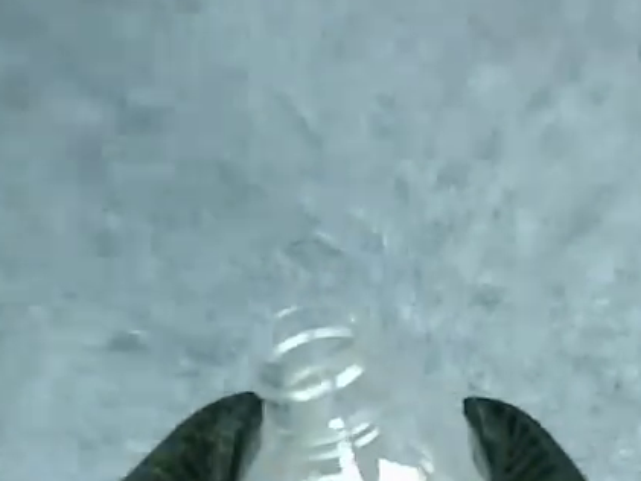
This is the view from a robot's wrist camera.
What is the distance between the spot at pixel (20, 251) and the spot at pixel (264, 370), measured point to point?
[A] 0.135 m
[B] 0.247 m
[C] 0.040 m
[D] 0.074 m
D

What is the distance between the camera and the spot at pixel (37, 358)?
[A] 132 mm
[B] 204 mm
B

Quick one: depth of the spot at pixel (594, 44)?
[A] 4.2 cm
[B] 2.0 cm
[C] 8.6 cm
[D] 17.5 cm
D

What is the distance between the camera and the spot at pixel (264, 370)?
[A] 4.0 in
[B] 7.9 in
B

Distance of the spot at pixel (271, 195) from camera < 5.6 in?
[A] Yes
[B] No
B

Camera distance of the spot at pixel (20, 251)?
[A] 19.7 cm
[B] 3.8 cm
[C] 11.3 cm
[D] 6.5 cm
A

